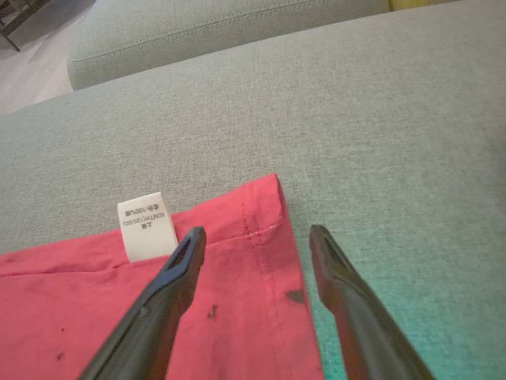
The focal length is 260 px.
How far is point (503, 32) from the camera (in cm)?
17.7
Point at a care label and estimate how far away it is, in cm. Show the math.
Pixel: (145, 225)
Edges: (139, 197), (154, 257)
Size in pixels = sqrt((154 - 139)^2 + (257 - 197)^2) = 62 px
Real size ≈ 3.5 cm
Depth = focal length * real size / size in pixels = 260 * 3.5 / 62 = 14.7 cm
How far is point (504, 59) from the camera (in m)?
0.162
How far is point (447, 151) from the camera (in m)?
0.140
